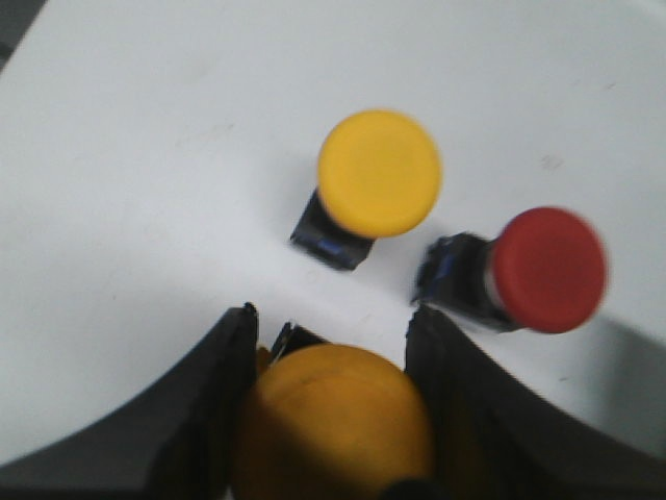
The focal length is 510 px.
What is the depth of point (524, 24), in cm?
26.0
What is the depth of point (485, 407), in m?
0.082
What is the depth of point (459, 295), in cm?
19.0
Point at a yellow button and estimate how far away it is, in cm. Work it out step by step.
Pixel: (380, 166)
Endpoints: (380, 109), (380, 236)
Span in pixels = 236 − 109 = 127 px
True span ≈ 3.8 cm
Distance from the camera = focal length × true span / span in pixels = 510 × 3.8 / 127 = 15.3 cm
